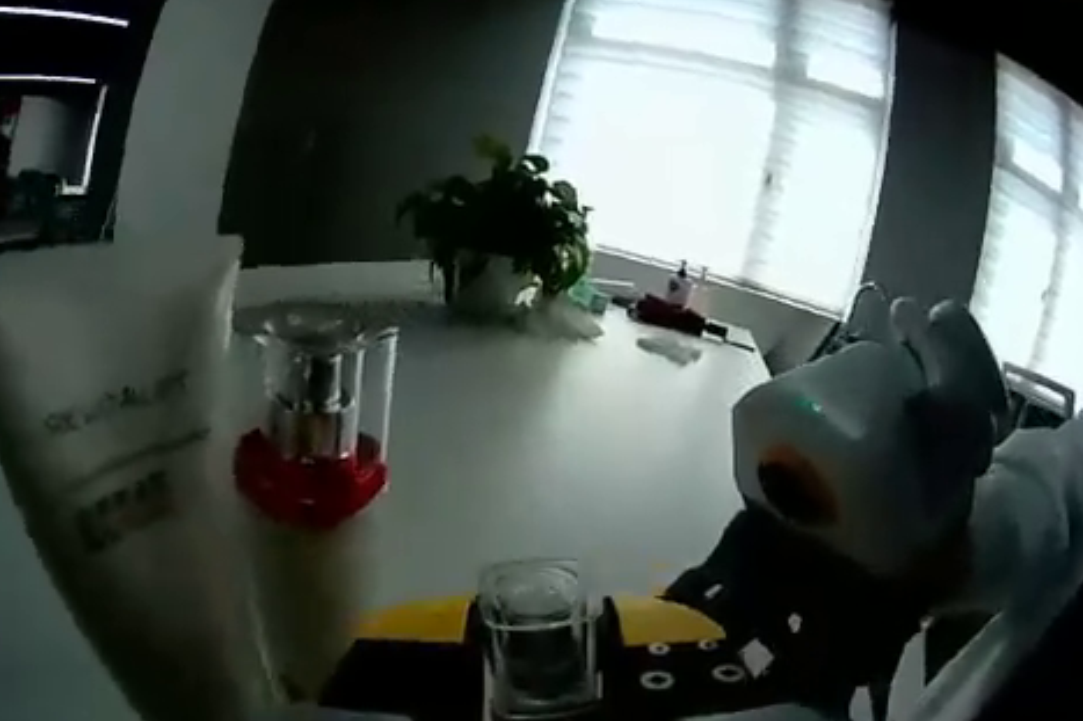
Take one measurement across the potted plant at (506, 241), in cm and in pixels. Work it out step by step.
Actual span ≈ 31.2 cm
Edges: (453, 177), (553, 296)
Span in the image = √((553 - 453)² + (296 - 177)²) = 155 px
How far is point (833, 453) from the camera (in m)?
0.105
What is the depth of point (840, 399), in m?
0.112
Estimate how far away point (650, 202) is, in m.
2.292
